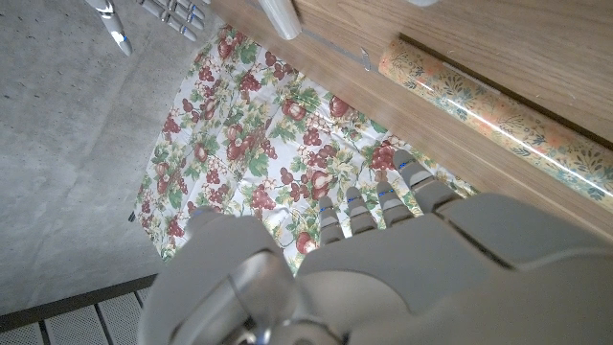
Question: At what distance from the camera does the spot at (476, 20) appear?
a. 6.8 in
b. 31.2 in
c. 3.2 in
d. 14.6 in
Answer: a

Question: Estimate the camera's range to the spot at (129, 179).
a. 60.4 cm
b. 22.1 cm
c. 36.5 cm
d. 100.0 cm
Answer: d

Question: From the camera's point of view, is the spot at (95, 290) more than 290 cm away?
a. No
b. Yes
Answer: a

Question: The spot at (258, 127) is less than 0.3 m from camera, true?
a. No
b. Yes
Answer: a

